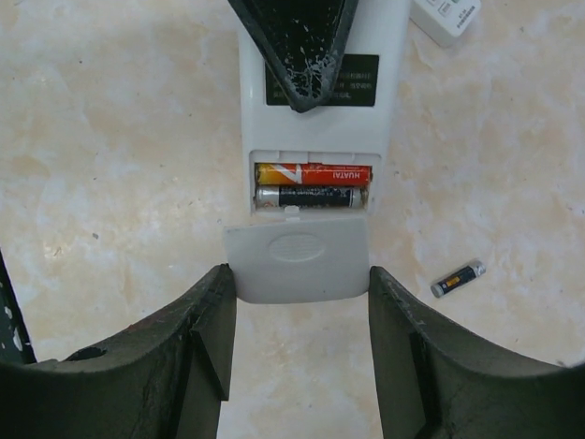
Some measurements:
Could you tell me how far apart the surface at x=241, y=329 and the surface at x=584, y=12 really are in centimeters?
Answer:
36.5
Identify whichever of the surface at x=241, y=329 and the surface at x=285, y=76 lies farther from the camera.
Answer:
surface at x=241, y=329
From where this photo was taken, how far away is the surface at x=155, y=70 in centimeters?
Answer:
27.2
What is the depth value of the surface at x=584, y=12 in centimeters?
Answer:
31.3
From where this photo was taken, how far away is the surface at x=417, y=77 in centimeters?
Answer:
29.4
